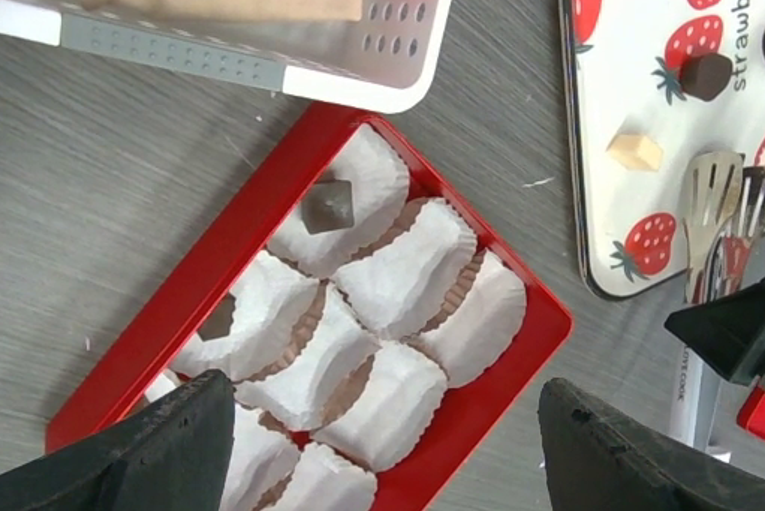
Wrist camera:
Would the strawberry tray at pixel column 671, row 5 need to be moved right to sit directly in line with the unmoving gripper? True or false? False.
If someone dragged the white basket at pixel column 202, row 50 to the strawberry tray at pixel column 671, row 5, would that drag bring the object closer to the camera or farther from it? Farther.
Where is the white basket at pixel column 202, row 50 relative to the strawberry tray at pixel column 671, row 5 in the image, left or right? Left.
